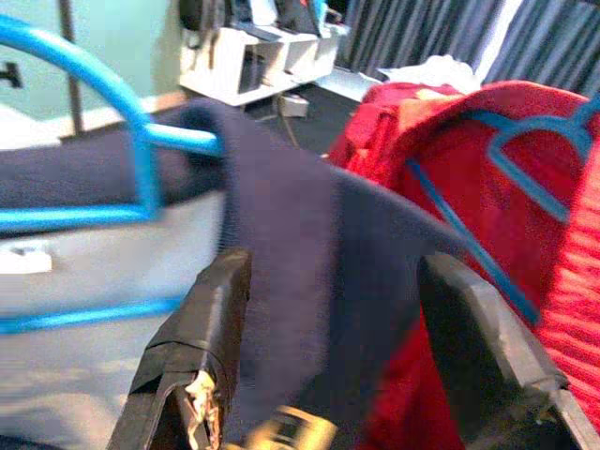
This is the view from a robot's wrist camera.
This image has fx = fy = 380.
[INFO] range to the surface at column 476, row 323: 74 millimeters.
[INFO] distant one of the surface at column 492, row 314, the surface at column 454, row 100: The surface at column 454, row 100.
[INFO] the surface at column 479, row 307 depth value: 76 millimeters.
